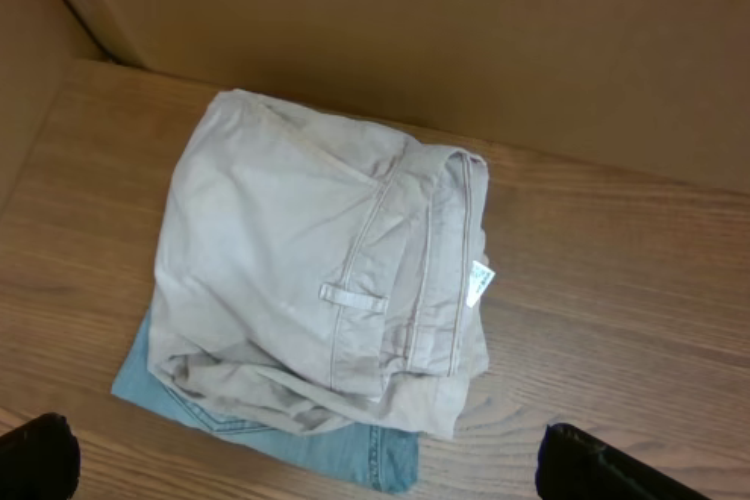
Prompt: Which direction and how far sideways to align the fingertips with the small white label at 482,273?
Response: Right: 14.7 centimetres.

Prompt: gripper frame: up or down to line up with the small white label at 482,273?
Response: Down.

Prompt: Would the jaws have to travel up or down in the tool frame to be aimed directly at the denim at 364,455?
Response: Down.

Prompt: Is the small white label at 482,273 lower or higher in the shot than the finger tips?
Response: Higher.

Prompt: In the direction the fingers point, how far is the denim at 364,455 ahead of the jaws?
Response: About 21.4 centimetres.

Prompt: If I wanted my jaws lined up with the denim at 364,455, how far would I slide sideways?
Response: Right: 4.4 centimetres.

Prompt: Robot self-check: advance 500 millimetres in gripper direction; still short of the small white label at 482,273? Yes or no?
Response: No.

